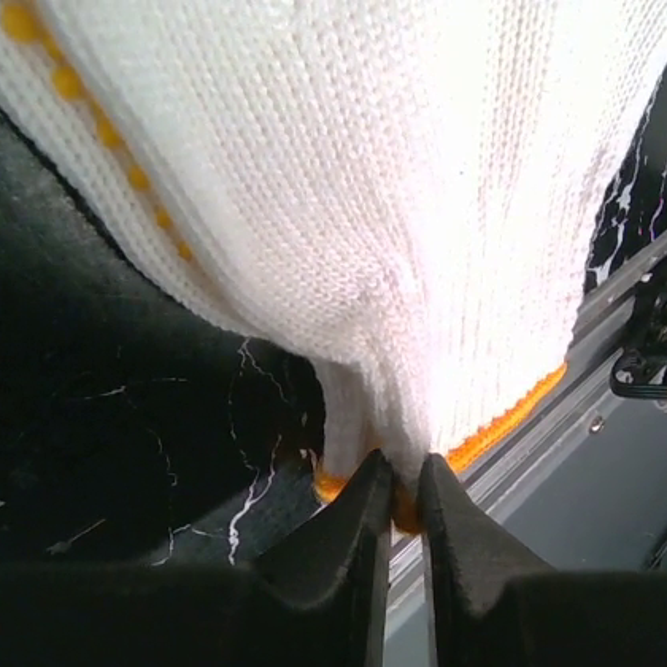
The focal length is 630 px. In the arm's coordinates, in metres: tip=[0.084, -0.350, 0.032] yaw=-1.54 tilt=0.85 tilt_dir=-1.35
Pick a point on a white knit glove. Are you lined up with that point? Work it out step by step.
White knit glove: at (380, 173)
Spot straight below the gripper: (348, 426)
Offset right in the image ≈ -0.004 m
Offset up in the image ≈ 0.072 m
Image right, in the arm's axes = (cos(yaw), sin(yaw)) = (cos(-1.54), sin(-1.54)) = (0.031, -1.000)
Image up, in the arm's axes = (-sin(yaw), cos(yaw)) = (1.000, 0.031)
Move = offset right × image right + offset up × image up = -0.004 × (0.031, -1.000) + 0.072 × (1.000, 0.031) = (0.072, 0.006) m
New position = tip + move = (0.084, -0.350) + (0.072, 0.006) = (0.156, -0.344) m
Length of the move = √(0.072² + 0.006²) = 0.072 m
Lined up (within 0.02 m)? 0.072 ≥ 0.02, so no
